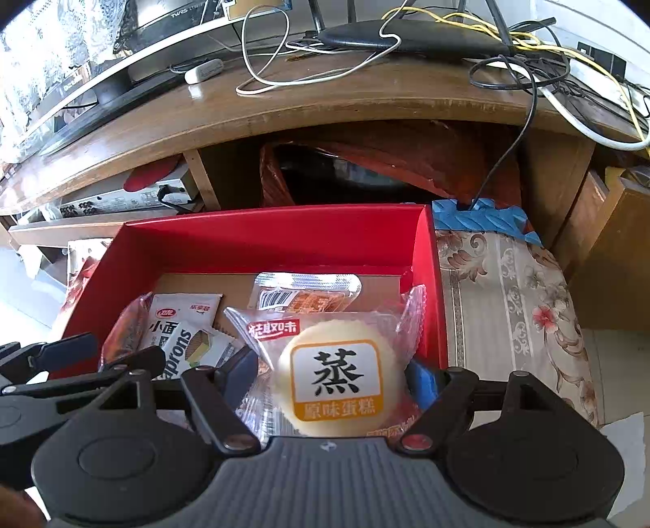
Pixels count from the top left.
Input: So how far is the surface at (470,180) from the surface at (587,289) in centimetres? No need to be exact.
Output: Approx. 19 cm
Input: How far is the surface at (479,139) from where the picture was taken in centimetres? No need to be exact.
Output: Approx. 32 cm
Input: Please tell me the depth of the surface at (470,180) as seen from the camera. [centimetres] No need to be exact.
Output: Approx. 30 cm
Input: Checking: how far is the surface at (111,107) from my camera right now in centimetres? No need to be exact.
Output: Approx. 38 cm
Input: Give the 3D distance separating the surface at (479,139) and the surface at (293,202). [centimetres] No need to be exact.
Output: Approx. 25 cm
